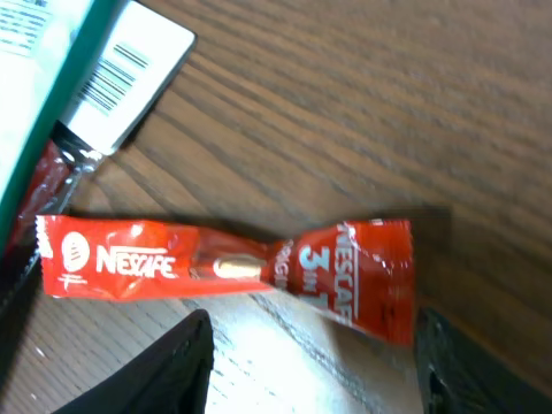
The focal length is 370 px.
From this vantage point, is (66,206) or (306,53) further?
(66,206)

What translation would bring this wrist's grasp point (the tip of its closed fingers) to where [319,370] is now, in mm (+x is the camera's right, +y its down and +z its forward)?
(7, 20, 28)

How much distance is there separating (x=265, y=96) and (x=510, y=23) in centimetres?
8.8

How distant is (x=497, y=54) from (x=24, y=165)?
0.603 feet

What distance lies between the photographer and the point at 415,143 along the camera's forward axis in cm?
12.1

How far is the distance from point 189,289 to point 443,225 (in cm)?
8.7

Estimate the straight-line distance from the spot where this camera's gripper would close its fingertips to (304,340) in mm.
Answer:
33

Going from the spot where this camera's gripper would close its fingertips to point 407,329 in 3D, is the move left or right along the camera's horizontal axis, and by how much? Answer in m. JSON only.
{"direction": "right", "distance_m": 0.027}

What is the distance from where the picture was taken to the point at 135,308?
15.4cm

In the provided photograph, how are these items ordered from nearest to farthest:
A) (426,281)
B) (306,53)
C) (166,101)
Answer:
(426,281) < (306,53) < (166,101)

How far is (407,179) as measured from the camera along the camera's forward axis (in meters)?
0.120

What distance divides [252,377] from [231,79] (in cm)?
11.4

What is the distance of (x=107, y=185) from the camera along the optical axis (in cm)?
16.8

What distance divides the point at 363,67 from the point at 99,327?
0.146 metres

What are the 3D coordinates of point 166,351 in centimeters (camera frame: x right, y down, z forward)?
(-2.1, 2.7, 7.2)

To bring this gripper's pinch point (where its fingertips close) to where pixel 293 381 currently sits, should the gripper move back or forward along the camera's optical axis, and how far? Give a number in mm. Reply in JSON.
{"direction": "forward", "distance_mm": 31}

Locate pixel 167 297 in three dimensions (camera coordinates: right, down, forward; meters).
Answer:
(-0.040, 0.033, 0.142)

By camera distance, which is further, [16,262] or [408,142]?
[16,262]

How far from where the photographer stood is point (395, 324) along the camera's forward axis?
0.318 ft

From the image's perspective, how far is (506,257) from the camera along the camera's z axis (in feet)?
0.348

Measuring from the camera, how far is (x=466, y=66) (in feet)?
0.390

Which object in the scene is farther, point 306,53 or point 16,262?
point 16,262

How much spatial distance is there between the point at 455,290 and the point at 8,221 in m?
0.173

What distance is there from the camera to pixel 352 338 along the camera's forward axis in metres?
0.120

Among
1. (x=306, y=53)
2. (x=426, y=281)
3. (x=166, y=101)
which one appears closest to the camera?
(x=426, y=281)

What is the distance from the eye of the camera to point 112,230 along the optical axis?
15.0 centimetres

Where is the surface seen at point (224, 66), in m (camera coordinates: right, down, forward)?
(-0.021, -0.058, 0.155)
